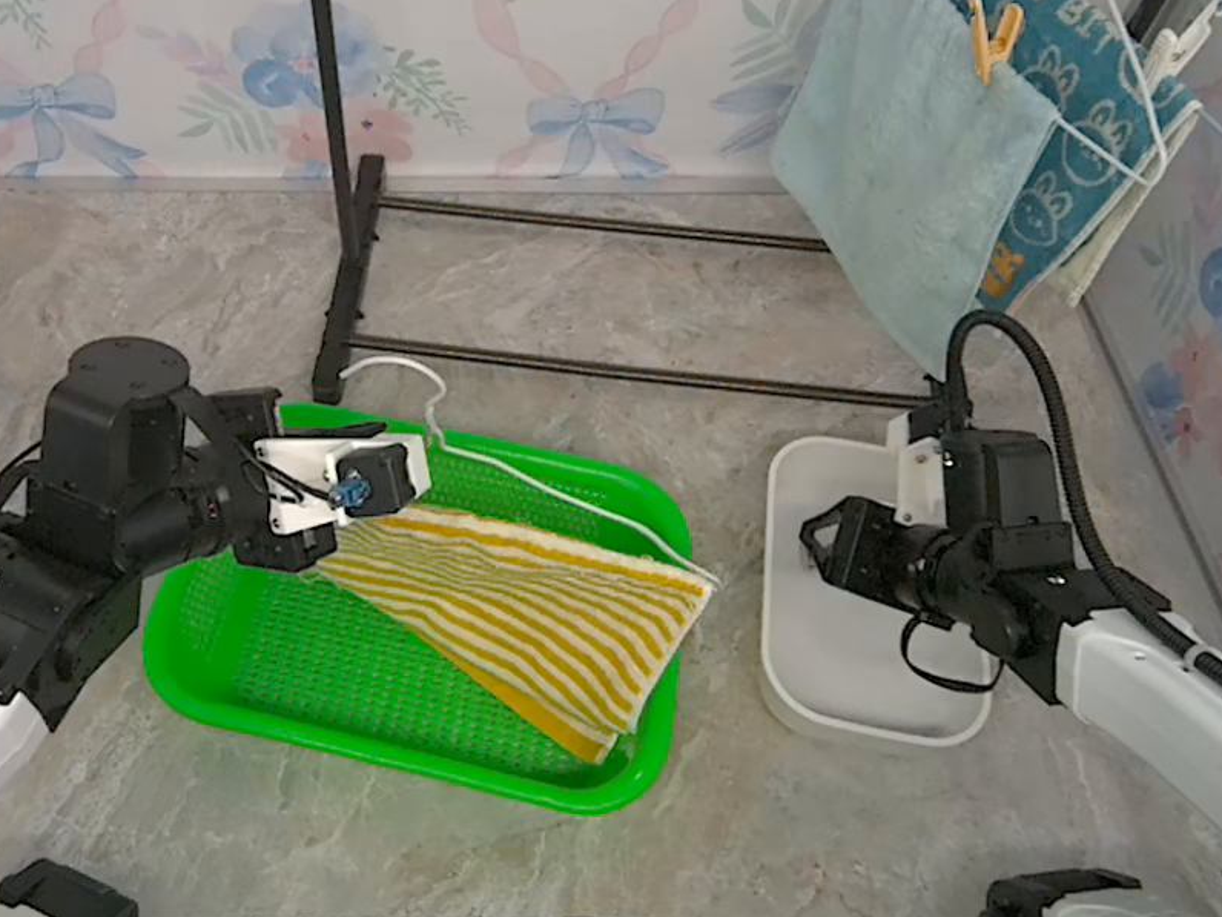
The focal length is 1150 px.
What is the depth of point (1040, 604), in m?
0.628
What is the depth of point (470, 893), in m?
0.806
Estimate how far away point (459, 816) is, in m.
0.838
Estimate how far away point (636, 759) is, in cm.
80.4
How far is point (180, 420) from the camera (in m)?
0.555
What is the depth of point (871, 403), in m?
1.064
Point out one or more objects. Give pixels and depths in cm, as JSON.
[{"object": "black clothes rack", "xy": [344, 220], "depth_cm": 110.4}, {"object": "white clothespin", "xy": [1170, 48], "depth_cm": 75.0}]
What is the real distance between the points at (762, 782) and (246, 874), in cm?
38.2
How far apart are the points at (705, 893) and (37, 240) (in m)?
0.865
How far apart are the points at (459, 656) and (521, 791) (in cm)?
15.1
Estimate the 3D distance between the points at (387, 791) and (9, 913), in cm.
28.2
